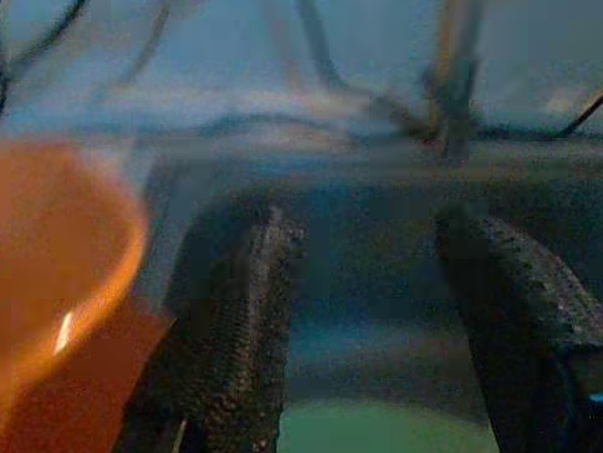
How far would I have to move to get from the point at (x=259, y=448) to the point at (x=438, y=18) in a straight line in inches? About 18.0 in.
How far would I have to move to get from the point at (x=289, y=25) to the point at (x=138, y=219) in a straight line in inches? About 13.0 in.
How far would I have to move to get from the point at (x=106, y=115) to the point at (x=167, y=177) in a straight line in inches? About 4.7 in.
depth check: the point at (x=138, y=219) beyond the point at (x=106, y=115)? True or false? False.
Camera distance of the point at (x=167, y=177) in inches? Depth: 14.5 in.
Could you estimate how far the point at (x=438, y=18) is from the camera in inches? I'd estimate 17.5 in.
